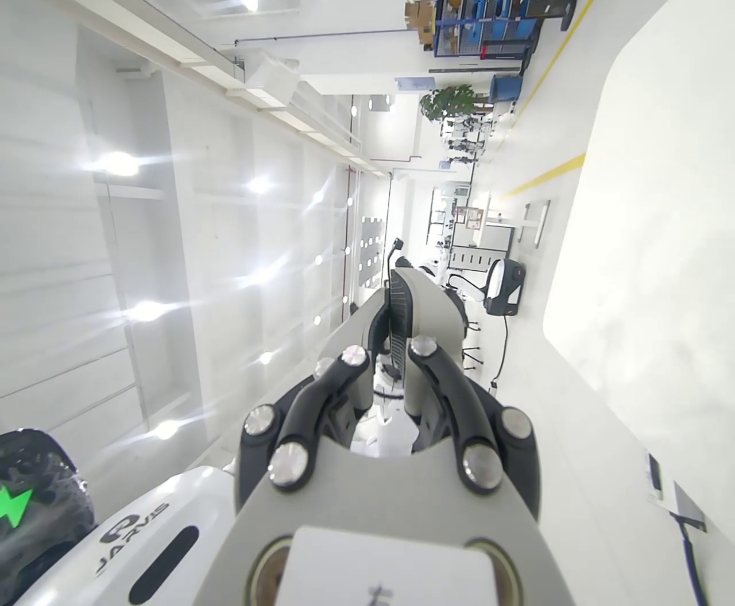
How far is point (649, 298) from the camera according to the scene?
0.33 m

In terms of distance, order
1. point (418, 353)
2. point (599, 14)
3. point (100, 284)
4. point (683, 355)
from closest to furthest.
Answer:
1. point (418, 353)
2. point (683, 355)
3. point (599, 14)
4. point (100, 284)

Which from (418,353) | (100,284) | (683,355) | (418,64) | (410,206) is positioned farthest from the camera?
(410,206)

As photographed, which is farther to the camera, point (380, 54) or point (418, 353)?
point (380, 54)

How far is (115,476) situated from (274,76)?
6420 millimetres

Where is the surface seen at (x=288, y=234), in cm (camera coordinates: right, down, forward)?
(-226.9, -110.3, 572.8)

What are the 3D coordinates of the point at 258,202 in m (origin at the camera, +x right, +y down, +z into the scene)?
(-2.560, -1.578, 4.981)

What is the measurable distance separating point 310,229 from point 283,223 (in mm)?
856

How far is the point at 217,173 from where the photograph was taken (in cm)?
424.1

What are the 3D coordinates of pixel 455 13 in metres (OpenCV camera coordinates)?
(0.916, -3.747, 3.548)

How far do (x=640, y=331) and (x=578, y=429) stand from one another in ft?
5.57

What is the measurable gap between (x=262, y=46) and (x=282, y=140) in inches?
57.17

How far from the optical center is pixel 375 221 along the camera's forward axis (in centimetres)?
797.8

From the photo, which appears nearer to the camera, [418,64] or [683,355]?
[683,355]

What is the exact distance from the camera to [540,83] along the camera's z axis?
10.986 feet

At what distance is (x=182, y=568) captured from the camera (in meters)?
0.29

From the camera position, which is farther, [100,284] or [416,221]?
[416,221]

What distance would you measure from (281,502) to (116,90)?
5451 mm

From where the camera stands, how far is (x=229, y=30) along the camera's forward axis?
4.21m

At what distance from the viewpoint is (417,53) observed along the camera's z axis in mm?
4118

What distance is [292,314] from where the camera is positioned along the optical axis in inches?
239.62

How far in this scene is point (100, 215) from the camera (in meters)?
3.27

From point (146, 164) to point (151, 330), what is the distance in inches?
95.95
